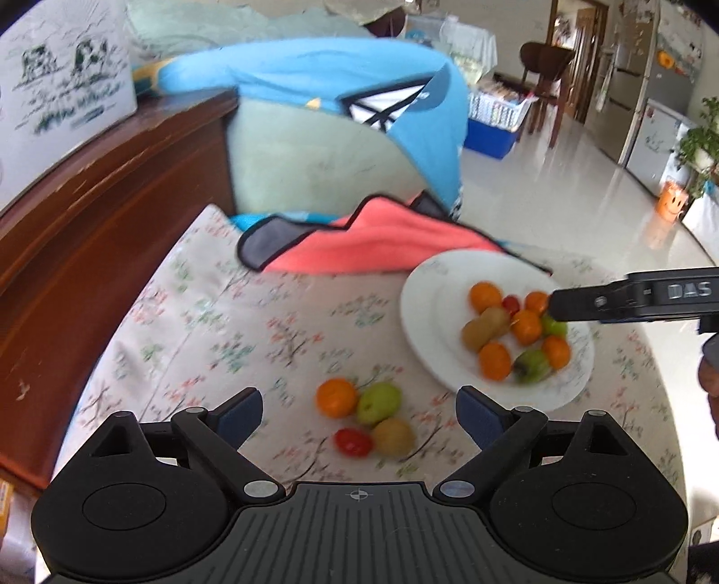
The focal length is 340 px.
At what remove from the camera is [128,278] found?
0.836 feet

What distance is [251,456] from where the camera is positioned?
0.213 meters

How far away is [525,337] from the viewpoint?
0.278 m

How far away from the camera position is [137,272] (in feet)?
0.876

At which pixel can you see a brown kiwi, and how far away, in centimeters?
[393, 435], 21.2 centimeters

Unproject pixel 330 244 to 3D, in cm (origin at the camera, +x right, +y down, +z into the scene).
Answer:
(-3.1, -6.8, 33.7)

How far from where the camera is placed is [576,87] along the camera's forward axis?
2.896 metres

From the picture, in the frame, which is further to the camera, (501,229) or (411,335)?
(501,229)

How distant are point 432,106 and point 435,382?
30.0cm

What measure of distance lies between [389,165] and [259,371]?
0.288 metres

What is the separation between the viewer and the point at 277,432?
22.8 centimetres

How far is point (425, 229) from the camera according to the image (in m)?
0.368

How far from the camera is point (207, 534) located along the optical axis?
0.045 m

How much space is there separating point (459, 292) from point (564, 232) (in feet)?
3.482

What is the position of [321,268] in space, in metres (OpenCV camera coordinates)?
(-0.042, -0.044, 0.349)

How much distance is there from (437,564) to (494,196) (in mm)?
1393

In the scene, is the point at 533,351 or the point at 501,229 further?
the point at 501,229

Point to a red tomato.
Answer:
[354, 442]

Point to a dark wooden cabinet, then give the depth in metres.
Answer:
(112,234), 0.225 metres

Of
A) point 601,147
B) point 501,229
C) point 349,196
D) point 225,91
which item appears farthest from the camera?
point 601,147

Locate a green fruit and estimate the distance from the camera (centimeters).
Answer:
[379, 403], 22.8 centimeters
